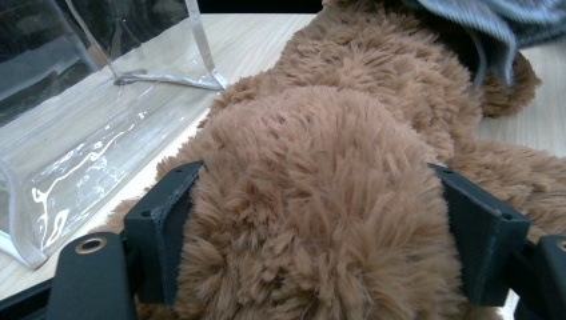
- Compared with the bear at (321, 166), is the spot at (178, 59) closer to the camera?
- no
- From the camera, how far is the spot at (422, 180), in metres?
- Roughly 0.077 metres.
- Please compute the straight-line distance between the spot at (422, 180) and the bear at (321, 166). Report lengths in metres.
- roughly 0.028 metres
